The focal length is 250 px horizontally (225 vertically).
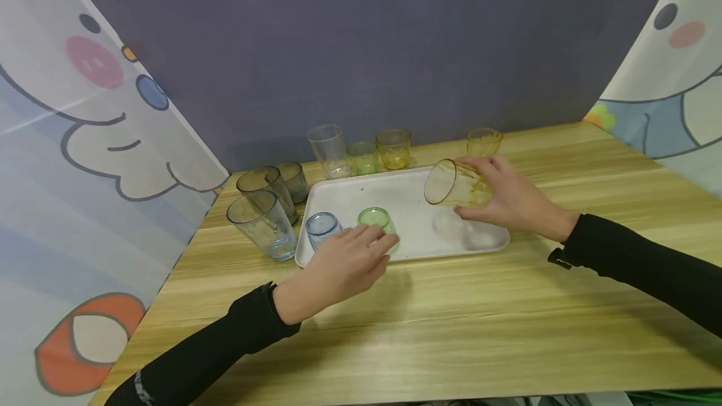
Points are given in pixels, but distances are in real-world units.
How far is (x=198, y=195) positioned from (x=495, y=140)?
703 mm

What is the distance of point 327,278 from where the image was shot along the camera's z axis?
0.938ft

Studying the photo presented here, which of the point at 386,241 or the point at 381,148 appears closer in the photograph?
the point at 386,241

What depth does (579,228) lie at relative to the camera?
0.32m

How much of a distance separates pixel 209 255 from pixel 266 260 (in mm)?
136

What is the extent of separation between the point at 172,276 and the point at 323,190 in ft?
1.17

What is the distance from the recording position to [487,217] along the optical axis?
352mm

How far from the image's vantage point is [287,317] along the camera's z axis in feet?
0.91

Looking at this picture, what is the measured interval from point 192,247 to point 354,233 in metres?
0.44

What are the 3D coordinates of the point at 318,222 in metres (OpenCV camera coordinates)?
(-0.078, 0.038, 0.445)

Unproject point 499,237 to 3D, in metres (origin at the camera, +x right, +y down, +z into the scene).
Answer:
(0.234, 0.066, 0.437)

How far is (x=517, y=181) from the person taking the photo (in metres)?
0.35

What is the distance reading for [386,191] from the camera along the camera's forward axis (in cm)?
57.2

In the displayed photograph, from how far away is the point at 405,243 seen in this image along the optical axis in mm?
460

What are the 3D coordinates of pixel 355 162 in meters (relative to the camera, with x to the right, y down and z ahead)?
(-0.019, -0.108, 0.619)

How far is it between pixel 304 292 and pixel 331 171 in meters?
0.41

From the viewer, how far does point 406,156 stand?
0.62m

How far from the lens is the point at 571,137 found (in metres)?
0.62

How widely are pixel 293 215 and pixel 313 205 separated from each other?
5.1 cm
